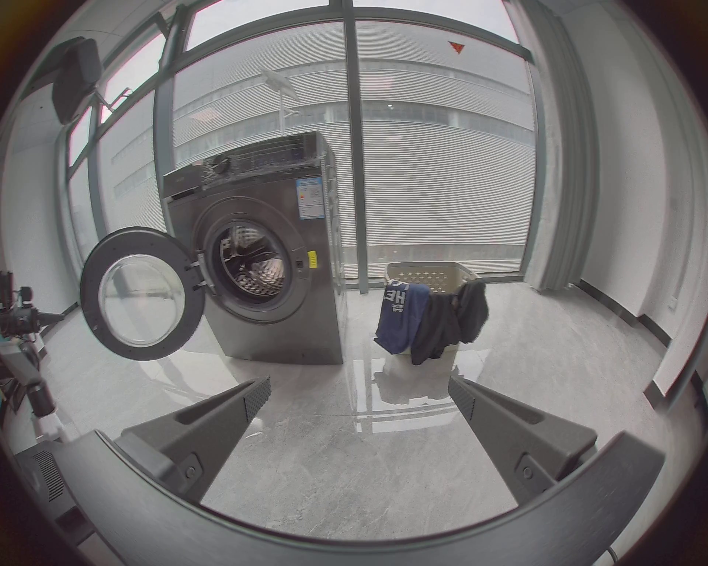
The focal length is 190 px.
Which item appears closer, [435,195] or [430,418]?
[430,418]

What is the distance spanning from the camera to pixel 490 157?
106.6 centimetres

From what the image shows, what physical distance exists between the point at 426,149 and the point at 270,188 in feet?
3.671

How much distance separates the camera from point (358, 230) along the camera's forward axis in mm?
1158

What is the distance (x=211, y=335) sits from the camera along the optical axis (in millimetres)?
969

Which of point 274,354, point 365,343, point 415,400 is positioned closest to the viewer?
point 415,400

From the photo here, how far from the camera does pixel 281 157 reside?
43.2 cm

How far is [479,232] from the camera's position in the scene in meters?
1.319

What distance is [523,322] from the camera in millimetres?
920

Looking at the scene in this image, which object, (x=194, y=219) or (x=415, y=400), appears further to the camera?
(x=415, y=400)

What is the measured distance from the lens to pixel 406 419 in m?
0.556

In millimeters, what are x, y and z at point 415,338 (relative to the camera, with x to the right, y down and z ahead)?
(234, 209, 703)

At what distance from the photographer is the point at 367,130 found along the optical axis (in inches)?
40.47

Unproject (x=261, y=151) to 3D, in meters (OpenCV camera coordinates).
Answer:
(-0.250, -0.357, 0.425)

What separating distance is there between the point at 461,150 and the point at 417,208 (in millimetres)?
532

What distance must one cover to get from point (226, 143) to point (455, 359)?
1.890m

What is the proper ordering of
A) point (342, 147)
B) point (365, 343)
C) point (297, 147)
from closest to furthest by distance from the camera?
point (297, 147) → point (365, 343) → point (342, 147)

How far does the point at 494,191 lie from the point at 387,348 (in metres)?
1.409

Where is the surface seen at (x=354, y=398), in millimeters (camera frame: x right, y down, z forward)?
(-1, 423, 647)

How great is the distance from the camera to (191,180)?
0.445 m

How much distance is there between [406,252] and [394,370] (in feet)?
2.944

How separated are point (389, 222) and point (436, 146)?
2.031ft

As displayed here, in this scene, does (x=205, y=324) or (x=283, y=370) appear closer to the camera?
(x=283, y=370)
